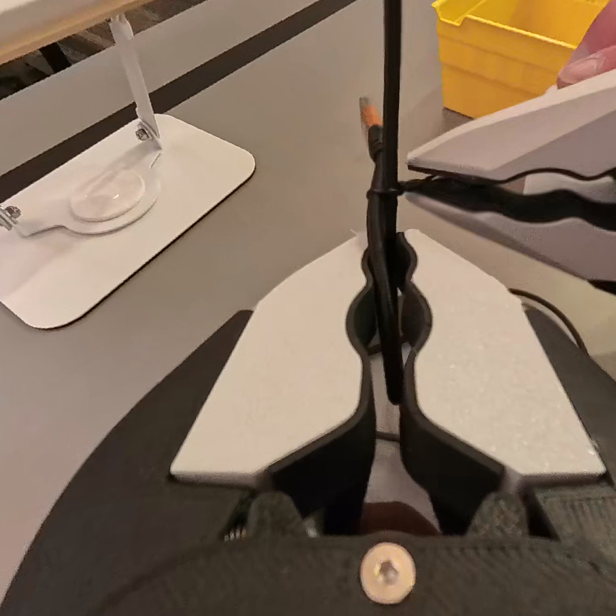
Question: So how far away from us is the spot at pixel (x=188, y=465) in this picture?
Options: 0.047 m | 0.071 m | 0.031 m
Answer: 0.071 m

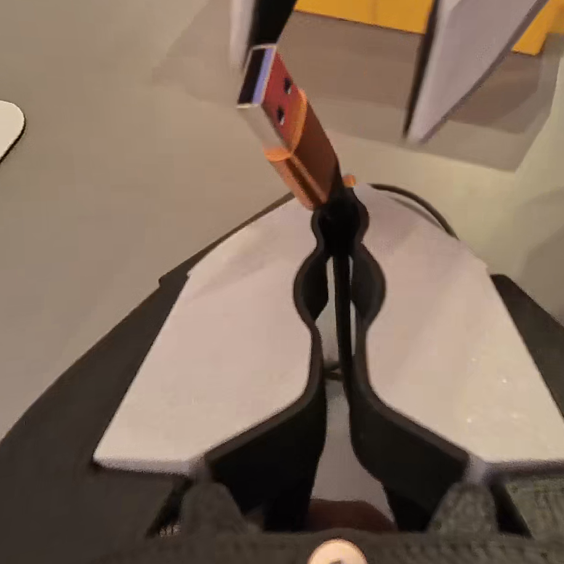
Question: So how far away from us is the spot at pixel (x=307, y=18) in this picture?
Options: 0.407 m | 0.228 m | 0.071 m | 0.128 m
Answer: 0.407 m

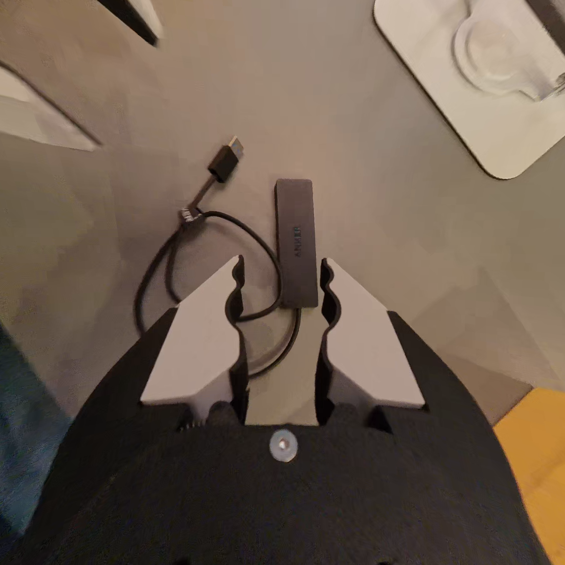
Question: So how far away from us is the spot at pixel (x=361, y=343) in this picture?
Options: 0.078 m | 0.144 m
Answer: 0.078 m

